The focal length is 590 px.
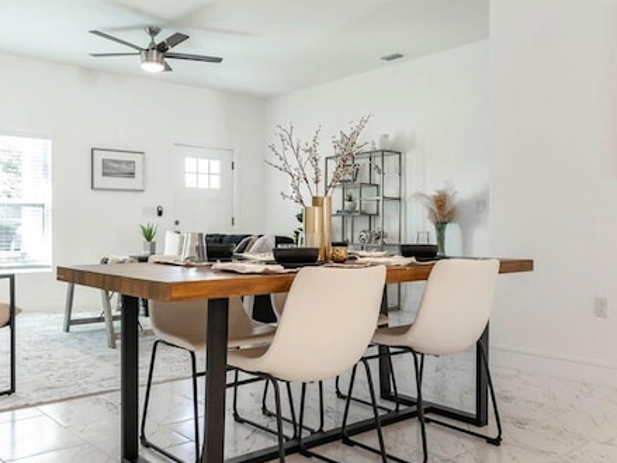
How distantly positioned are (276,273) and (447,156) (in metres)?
4.50

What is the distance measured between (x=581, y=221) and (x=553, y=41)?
1148mm

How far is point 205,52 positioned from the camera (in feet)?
20.8

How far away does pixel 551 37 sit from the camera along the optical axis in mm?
3565

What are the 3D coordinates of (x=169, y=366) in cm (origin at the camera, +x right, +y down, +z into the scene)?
(-89, 87, 390)

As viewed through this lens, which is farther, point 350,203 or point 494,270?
point 350,203

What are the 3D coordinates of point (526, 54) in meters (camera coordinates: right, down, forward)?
(1.42, -1.15, 3.71)

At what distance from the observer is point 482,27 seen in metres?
5.28

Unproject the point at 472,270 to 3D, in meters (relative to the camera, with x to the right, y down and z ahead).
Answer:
(0.65, 0.15, 2.26)

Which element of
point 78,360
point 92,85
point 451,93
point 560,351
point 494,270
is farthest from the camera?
point 92,85

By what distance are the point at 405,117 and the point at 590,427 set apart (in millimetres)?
4467

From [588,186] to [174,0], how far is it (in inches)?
139

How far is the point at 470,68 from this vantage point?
5.77m

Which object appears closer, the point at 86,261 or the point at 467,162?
the point at 467,162

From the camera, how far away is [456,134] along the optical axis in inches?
233

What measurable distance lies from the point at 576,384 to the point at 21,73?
6318 millimetres

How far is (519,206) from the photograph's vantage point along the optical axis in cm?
374

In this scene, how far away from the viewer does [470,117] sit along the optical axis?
578 centimetres

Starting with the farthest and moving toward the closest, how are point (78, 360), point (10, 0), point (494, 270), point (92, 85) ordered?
point (92, 85)
point (10, 0)
point (78, 360)
point (494, 270)

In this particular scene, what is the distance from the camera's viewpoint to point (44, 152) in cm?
688

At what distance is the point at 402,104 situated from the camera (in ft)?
21.4

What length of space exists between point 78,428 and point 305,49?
15.0ft

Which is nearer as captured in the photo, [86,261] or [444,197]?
[444,197]
